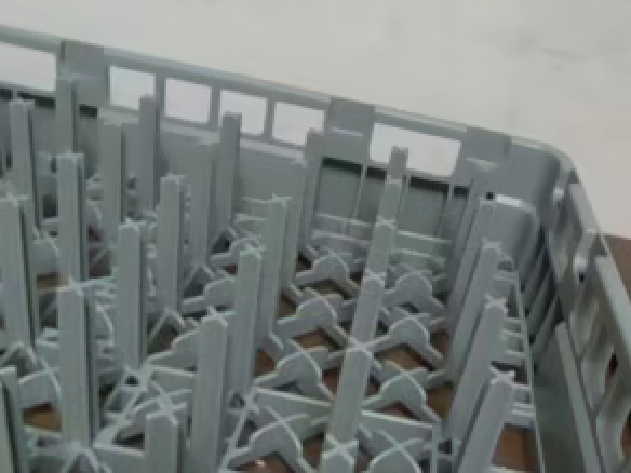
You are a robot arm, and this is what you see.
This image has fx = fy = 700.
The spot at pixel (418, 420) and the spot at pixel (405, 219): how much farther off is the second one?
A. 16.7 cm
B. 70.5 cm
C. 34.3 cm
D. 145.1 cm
A. 16.7 cm
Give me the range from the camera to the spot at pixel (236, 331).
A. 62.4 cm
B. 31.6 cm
B. 31.6 cm
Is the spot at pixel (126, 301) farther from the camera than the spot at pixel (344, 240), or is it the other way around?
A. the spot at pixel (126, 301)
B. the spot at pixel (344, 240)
B. the spot at pixel (344, 240)
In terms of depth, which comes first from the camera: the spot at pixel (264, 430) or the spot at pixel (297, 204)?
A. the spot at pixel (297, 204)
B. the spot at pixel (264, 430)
B. the spot at pixel (264, 430)
